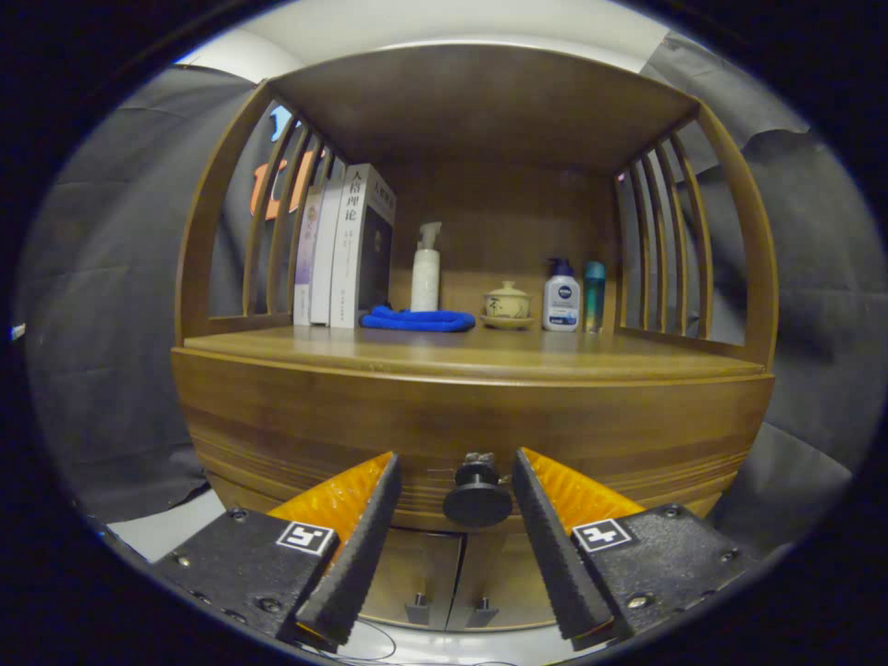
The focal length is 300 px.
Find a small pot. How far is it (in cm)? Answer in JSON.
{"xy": [505, 302], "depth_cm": 43.9}
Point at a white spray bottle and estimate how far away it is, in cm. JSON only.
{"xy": [426, 260], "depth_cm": 46.8}
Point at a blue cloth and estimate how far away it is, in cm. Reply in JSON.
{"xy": [438, 320], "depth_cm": 37.9}
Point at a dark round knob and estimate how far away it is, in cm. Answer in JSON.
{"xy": [475, 505], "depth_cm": 12.5}
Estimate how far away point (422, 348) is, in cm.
23.4
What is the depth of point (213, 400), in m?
0.171
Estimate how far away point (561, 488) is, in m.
0.104
